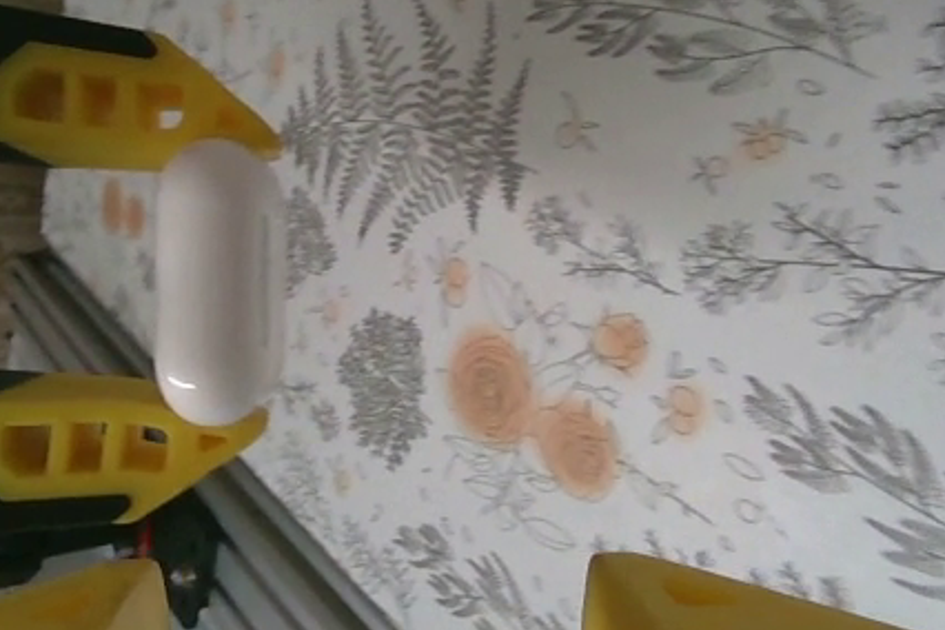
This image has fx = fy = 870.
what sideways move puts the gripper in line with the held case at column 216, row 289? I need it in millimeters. 30 mm to the left
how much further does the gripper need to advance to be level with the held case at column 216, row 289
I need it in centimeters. about 8.3 cm
